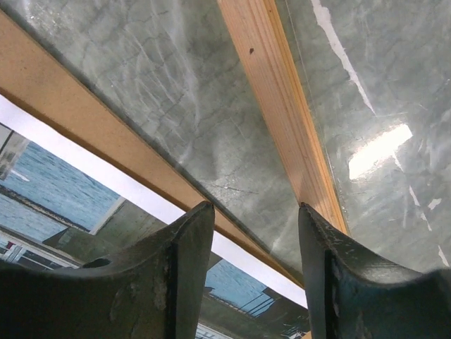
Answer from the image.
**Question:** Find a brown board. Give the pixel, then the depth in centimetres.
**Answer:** 61,99, 13 centimetres

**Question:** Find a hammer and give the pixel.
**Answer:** This image doesn't seem to have a hammer in it.

